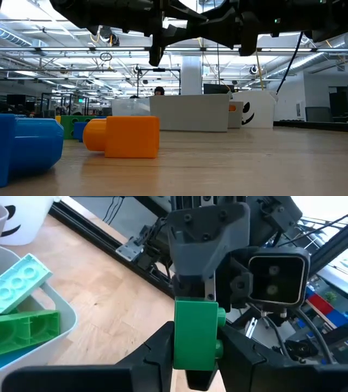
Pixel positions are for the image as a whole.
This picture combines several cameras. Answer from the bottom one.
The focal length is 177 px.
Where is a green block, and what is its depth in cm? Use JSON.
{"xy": [197, 334], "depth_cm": 8.5}
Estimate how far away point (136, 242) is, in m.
0.567
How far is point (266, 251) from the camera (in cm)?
15.3
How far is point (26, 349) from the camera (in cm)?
18.2
